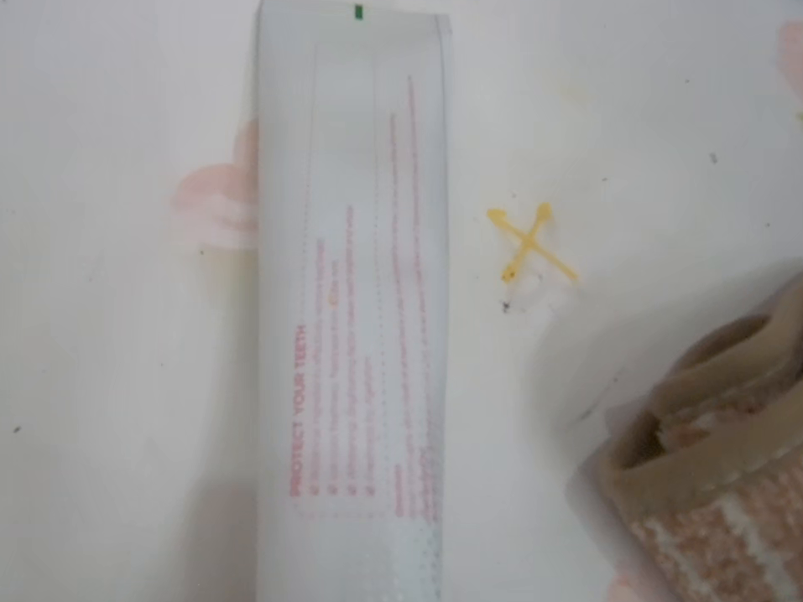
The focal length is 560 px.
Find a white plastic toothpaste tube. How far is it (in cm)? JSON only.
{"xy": [352, 64], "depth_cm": 12.6}
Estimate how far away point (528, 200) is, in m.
0.141
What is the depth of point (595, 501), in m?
0.120
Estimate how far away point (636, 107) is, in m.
0.161
